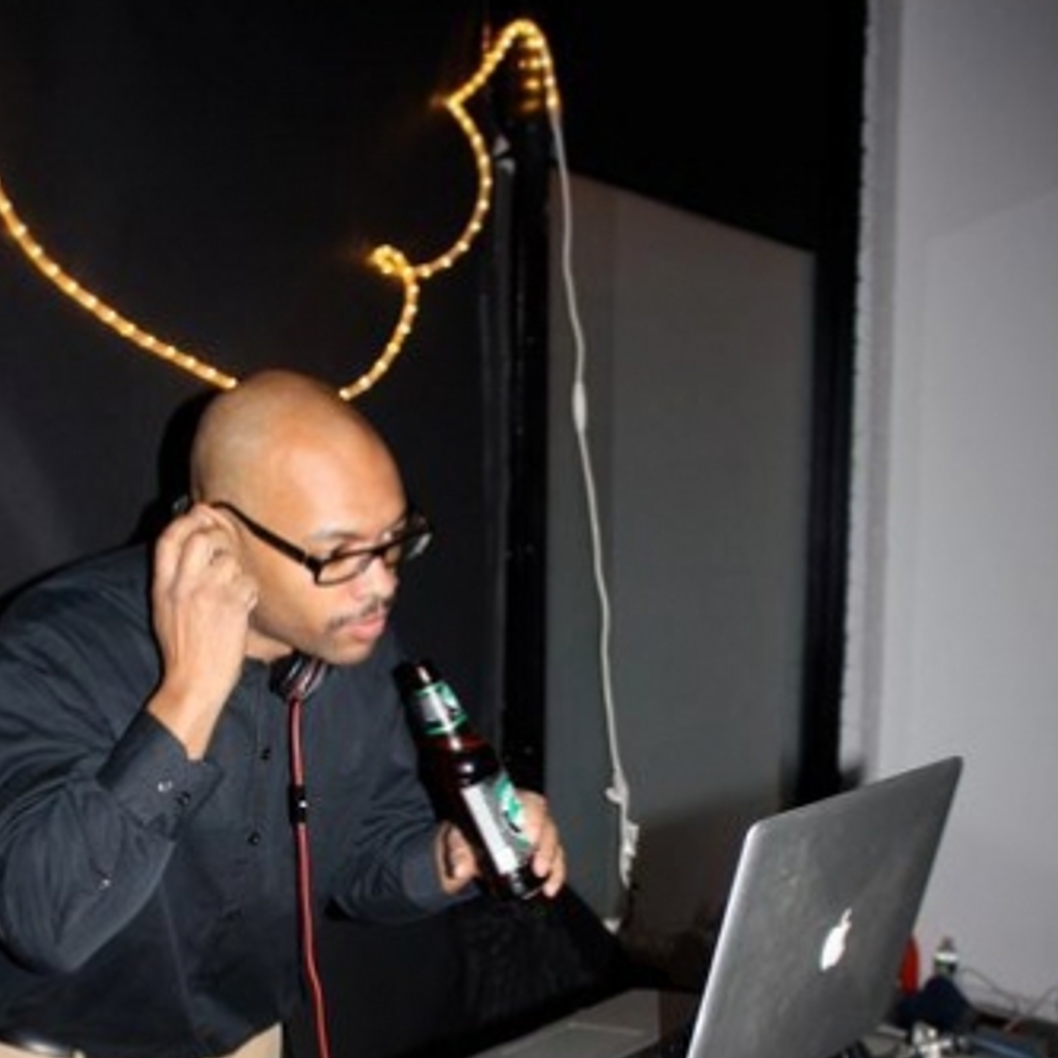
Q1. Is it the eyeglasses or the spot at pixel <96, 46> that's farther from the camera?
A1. The spot at pixel <96, 46>

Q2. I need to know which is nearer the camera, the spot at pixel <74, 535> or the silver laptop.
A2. The silver laptop

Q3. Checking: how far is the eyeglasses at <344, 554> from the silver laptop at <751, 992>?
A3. 2.0 feet

